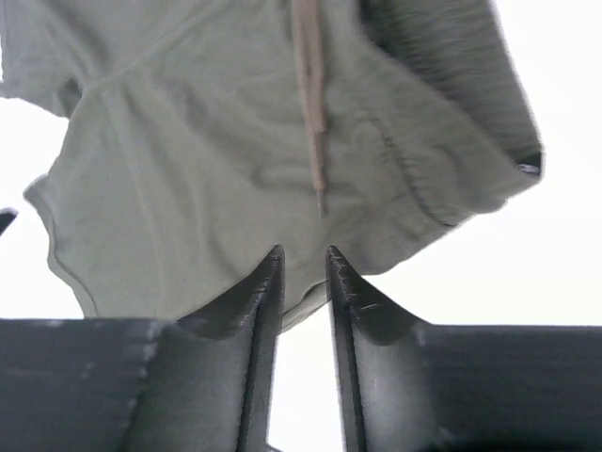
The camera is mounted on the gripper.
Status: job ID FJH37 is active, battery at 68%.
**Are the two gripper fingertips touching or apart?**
Slightly apart

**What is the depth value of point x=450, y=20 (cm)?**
18.7 cm

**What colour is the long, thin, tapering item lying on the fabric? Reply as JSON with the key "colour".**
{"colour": "brown"}

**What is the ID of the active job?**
The active job's ID is FJH37.

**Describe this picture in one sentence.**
A robot gripper is positioned over a wrinkled piece of cloth, possibly a garment, with a long thin item on it, on a bright plain surface.

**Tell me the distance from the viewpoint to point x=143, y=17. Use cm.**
30.6 cm

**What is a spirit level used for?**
A spirit level is used to check whether a surface is perfectly horizontal or vertical.

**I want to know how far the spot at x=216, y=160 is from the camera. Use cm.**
28.7 cm

